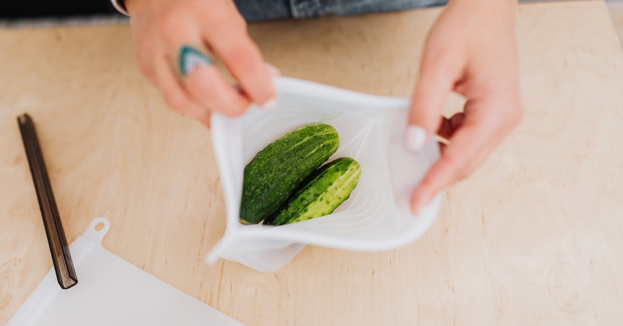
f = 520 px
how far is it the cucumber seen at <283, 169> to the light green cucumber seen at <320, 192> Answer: 35 mm
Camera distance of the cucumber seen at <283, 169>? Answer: 415 mm
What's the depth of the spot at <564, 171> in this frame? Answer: 491 mm
